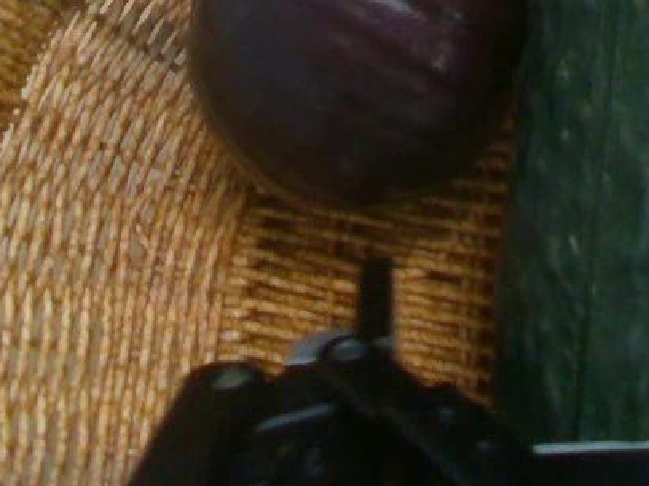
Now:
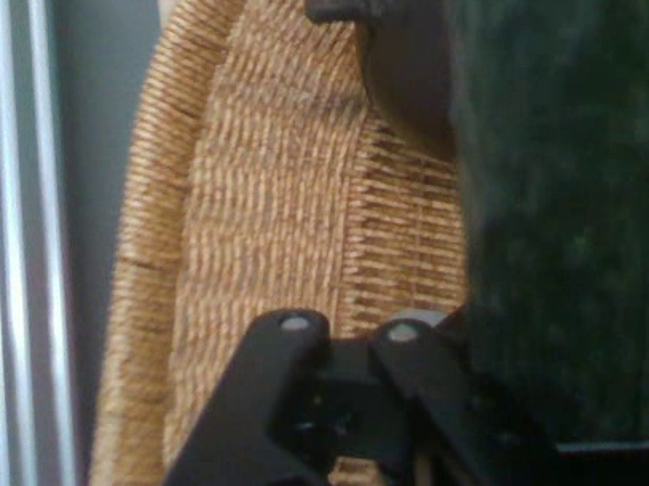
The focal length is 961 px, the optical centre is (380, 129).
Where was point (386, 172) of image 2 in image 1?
[277, 287]
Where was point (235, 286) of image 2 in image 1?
[35, 480]
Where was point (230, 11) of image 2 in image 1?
[22, 49]
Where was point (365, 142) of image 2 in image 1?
[245, 242]
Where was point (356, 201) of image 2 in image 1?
[231, 332]
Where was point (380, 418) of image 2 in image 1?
moved
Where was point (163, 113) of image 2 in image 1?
out of view
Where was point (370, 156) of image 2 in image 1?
[253, 264]
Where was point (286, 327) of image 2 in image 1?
on the gripper
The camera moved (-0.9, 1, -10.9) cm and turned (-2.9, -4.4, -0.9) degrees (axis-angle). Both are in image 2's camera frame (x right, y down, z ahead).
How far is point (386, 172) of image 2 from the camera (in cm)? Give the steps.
Match in image 1: (277, 287)
Lens distortion: small
With the camera's turn undone = (277, 287) rotated by (2.9, 4.4, 0.9) degrees = (350, 236)
Parallax in y = 236 - 172 = 64 px
Pixels from centre = 236 - 129 = 107 px
Depth = (focal length · move down - pixels from centre · move ahead) / parallax = (961 · 1 - 107 · (-10.9)) / 64 = (961 - (-1166.3)) / 64 = 2127.3 / 64 = 33.2 cm
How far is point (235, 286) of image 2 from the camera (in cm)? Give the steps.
Match in image 1: (35, 480)
Lens distortion: small
With the camera's turn undone = (35, 480) rotated by (2.9, 4.4, 0.9) degrees = (116, 414)
Parallax in y = 414 - 286 = 128 px
Pixels from centre = 414 - 129 = 285 px
Depth = (focal length · move down - pixels from centre · move ahead) / parallax = (961 · 1 - 285 · (-10.9)) / 128 = (961 - (-3106.5)) / 128 = 4067.5 / 128 = 31.8 cm
